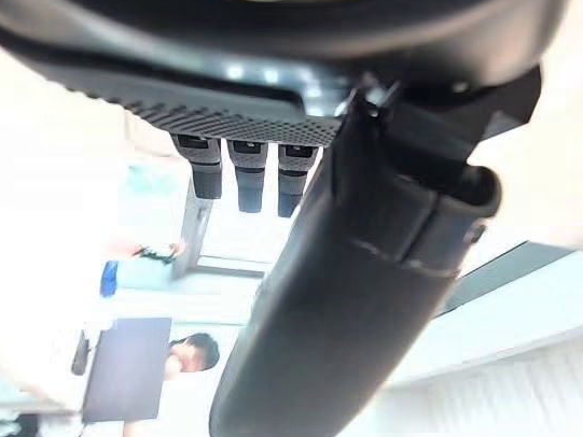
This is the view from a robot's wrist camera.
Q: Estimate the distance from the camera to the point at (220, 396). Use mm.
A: 85 millimeters.
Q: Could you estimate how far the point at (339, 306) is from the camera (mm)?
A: 64 millimeters.
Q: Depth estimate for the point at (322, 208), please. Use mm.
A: 63 millimeters.
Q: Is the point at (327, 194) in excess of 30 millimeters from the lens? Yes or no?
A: Yes.
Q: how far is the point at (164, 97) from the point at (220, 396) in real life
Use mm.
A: 72 millimeters.
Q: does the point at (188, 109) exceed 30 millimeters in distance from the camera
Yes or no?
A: Yes.
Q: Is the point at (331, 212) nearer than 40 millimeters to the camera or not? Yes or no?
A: No.
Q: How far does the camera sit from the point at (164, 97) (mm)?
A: 65 millimeters.
